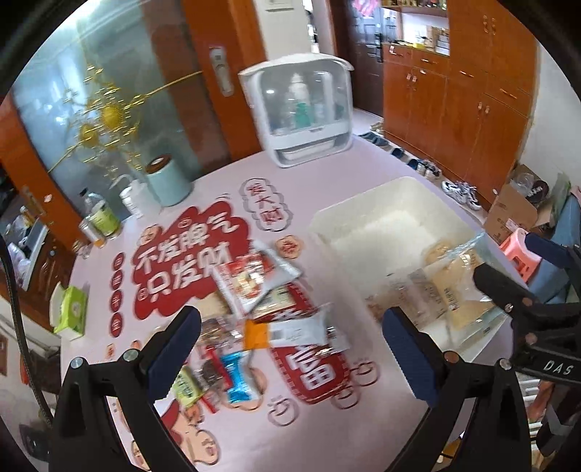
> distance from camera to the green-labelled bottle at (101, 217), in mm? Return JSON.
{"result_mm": 479}
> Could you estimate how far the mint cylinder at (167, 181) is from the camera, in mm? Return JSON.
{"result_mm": 513}
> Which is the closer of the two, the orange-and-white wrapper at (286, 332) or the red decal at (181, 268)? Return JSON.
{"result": "orange-and-white wrapper"}
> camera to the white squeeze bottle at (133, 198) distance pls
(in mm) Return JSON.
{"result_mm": 493}
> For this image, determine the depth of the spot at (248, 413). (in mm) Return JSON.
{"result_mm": 247}
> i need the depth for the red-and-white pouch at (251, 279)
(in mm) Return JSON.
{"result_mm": 321}
